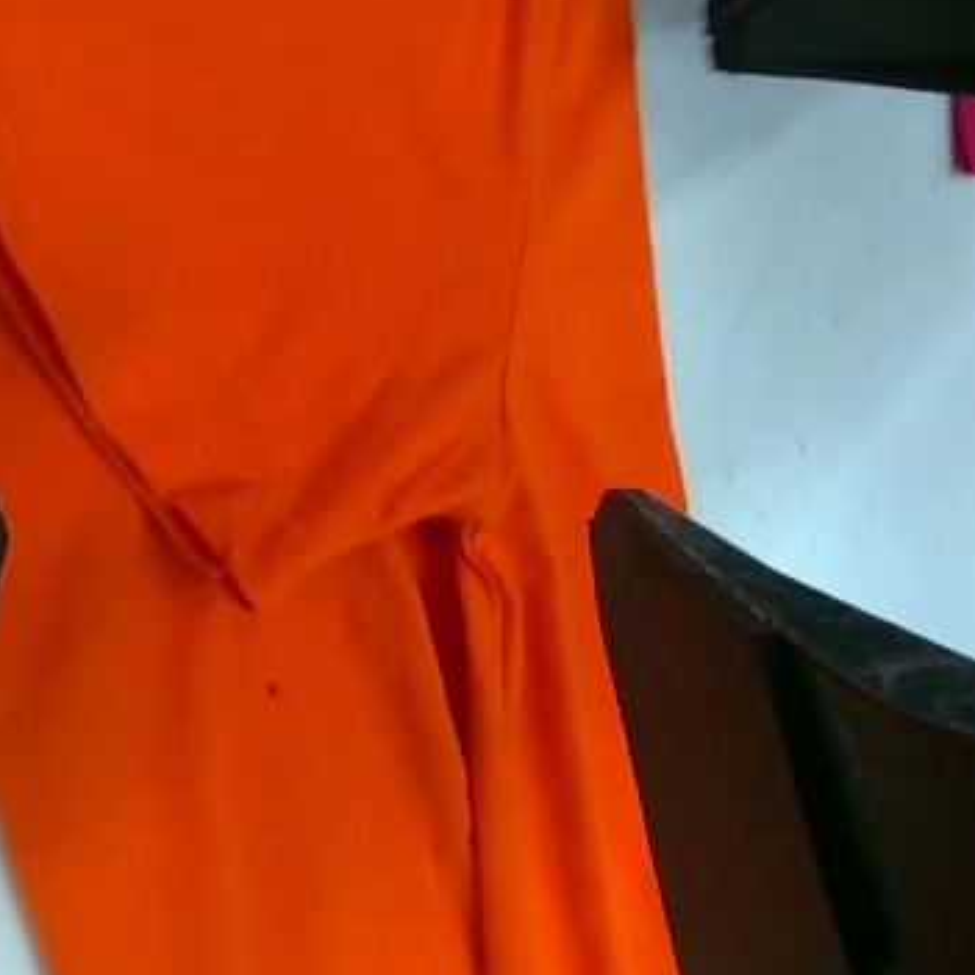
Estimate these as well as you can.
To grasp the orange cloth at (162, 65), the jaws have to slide left.
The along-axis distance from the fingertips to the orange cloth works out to 4.3 inches.
